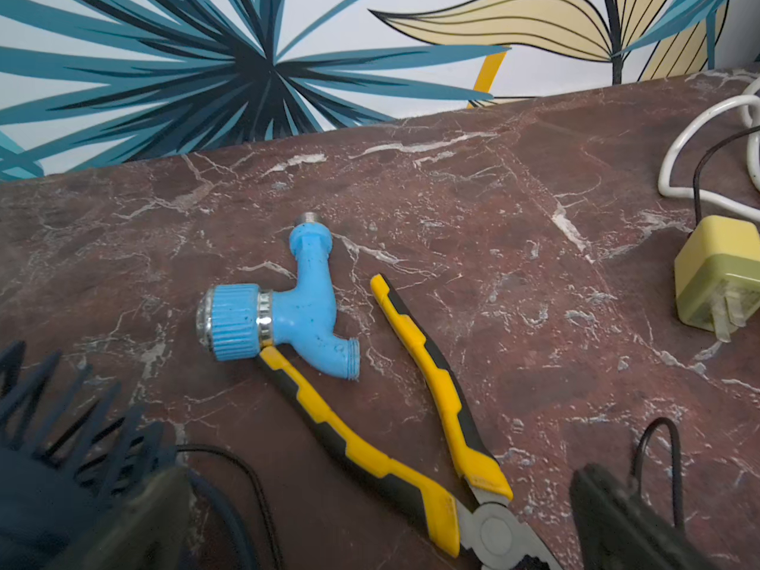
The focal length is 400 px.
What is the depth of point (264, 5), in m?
0.322
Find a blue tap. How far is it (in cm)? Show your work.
Pixel: (249, 318)
Edge pixels: (197, 329), (334, 295)
Apparent size = sqrt((334 - 197)^2 + (329 - 295)^2) = 141 px
Actual size: about 7.2 cm
Distance from the camera = focal length * actual size / apparent size = 400 * 7.2 / 141 = 20.4 cm
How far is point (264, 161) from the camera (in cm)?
34.5
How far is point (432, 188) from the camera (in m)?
0.310
